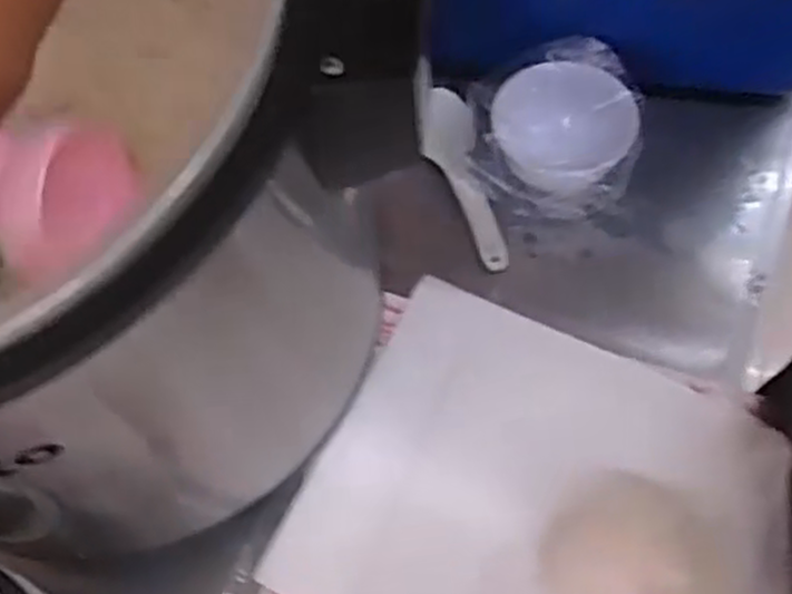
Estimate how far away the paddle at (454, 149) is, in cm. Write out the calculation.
Edge pixels: (428, 63), (479, 258)
Real size ≈ 15.0 cm
Apparent size = √((479 − 428)² + (258 − 63)²) = 202 px
Focal length ≈ 870 px
Depth = focal length × real size / apparent size = 870 × 15.0 / 202 = 64.6 cm
